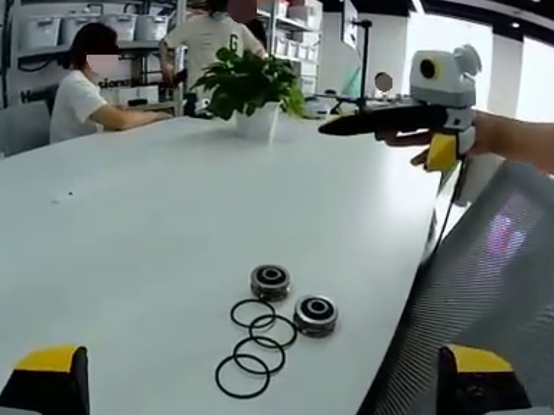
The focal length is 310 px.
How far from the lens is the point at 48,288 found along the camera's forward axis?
266mm

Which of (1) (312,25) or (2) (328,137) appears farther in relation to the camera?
(1) (312,25)

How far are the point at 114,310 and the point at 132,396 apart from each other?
104mm

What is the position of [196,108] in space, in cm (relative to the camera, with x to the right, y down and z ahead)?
(-39.8, -49.4, 143.0)

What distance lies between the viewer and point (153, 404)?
178 millimetres

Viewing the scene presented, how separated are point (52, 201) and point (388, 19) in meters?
6.153

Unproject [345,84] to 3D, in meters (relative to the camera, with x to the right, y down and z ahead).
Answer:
(0.527, -0.948, 2.171)

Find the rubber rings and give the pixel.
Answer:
(251, 353)

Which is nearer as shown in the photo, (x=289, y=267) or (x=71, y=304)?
(x=71, y=304)

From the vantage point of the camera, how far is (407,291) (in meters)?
0.323

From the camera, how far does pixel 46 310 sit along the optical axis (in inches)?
9.35

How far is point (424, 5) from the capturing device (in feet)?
13.862

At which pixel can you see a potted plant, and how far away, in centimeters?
(251, 85), 89.6 centimeters

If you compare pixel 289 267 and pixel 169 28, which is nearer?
pixel 289 267

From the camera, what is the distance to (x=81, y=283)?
0.943 ft

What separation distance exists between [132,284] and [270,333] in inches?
6.32

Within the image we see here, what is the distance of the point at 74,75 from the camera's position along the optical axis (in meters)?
0.975

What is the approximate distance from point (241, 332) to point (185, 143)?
74.1 centimetres

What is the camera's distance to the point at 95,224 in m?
0.408
